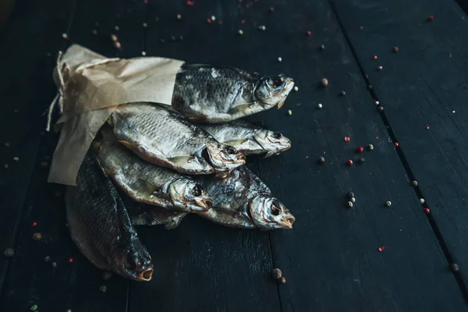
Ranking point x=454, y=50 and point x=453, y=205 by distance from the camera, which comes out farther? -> Point x=454, y=50.
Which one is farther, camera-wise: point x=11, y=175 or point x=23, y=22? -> Point x=23, y=22.
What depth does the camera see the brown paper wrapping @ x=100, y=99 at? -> 25.4 inches.
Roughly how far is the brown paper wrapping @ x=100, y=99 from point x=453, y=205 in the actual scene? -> 14.8 inches.
